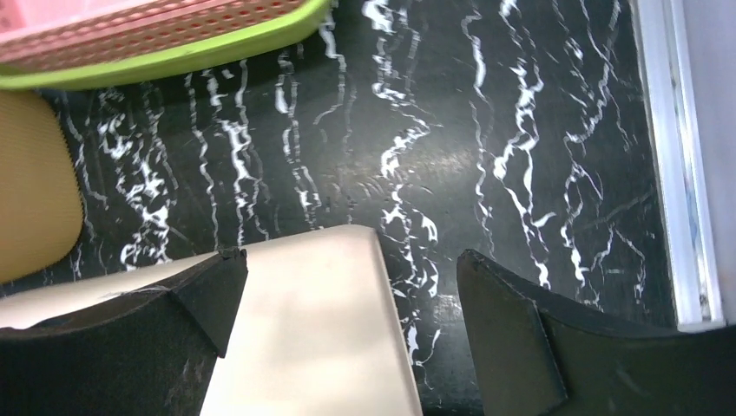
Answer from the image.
Input: distance from fingertips to the tan basket at (39, 191) in millimeters? Return JSON.
Output: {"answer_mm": 364}
Input: Do we move right or left to line up with the pink perforated basket at (60, 34)? Return JSON.
Output: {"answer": "left"}
Input: How far to the side of the end effector does the green tray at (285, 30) lie in millimeters? Return JSON. Use signs: + is right.
Output: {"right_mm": -59}
Input: What is the forward (approach-axis) distance from the jaw tips to the green tray in millimeters? Return JSON.
Output: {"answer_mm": 235}
